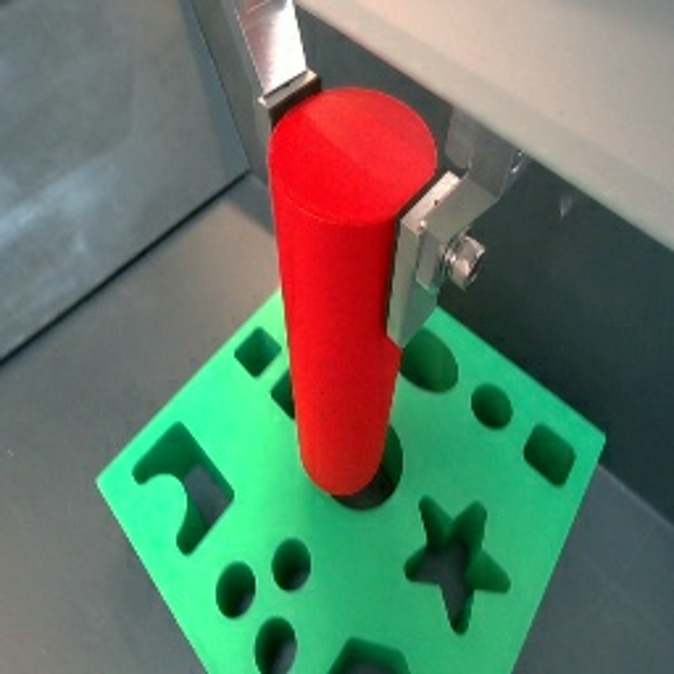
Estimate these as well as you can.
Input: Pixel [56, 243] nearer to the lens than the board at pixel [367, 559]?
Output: No.
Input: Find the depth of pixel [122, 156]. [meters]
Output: Approx. 0.417 m.
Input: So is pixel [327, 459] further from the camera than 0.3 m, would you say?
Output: No.
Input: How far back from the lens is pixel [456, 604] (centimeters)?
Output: Approx. 25.6 cm.
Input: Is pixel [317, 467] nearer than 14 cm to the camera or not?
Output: No.
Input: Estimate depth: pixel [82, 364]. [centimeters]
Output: Approx. 36.1 cm.
